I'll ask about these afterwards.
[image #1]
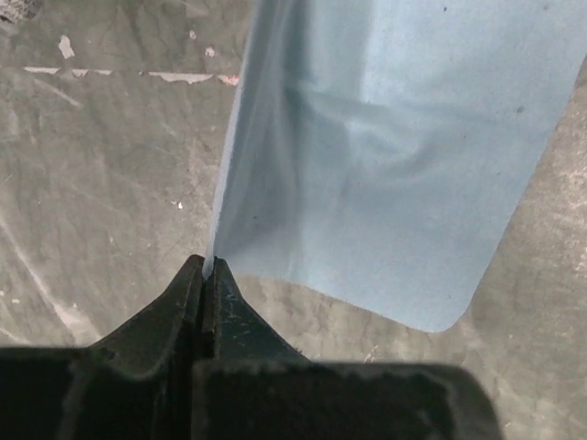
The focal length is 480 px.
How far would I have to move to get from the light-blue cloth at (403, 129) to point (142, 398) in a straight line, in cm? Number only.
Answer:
13.6
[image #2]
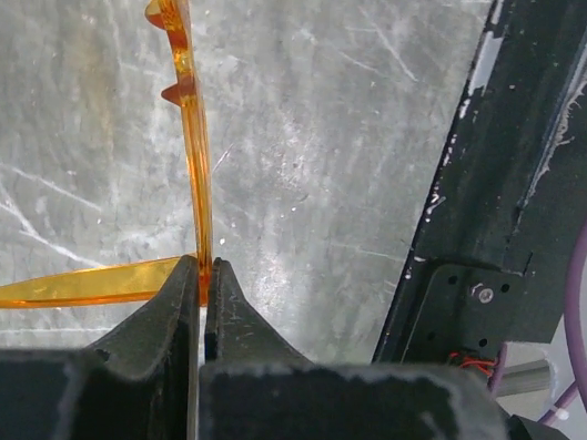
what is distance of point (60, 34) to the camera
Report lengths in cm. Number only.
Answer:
21.2
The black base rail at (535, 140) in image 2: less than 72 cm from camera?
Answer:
yes
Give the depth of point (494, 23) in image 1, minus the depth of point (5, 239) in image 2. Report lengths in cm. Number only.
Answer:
-8.5
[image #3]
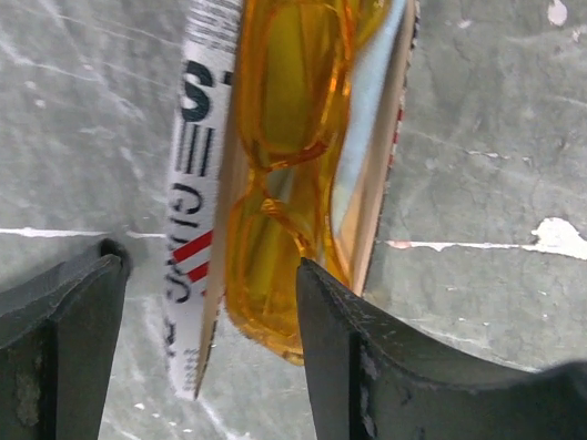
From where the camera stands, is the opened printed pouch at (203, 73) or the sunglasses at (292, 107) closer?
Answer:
opened printed pouch
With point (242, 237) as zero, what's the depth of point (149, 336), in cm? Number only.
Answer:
6.3
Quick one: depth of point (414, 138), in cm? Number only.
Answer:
19.6
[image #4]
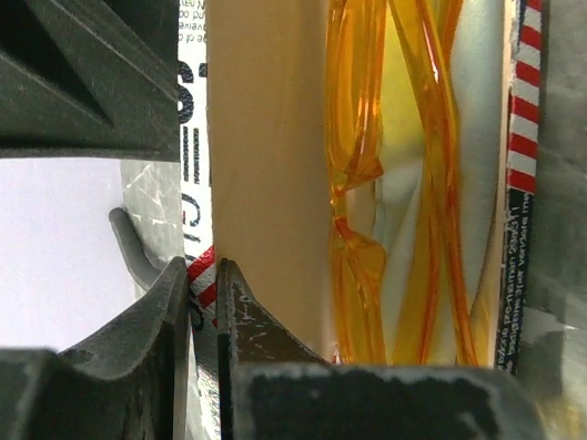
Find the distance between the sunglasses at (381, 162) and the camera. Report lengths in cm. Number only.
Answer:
15.8
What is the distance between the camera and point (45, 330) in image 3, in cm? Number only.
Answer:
8.2
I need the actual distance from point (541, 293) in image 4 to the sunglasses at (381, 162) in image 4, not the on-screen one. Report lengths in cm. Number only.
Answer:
5.8
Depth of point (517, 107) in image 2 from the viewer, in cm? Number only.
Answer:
29.9
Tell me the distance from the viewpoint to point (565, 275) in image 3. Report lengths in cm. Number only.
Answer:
19.6
